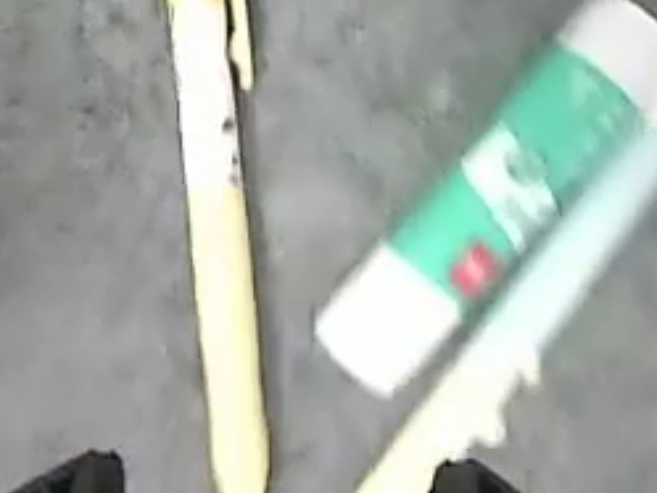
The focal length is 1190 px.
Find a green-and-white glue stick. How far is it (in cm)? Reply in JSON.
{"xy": [581, 101], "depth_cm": 21.5}
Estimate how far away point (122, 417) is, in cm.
24.1
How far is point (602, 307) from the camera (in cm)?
23.6
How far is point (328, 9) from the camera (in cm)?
22.9
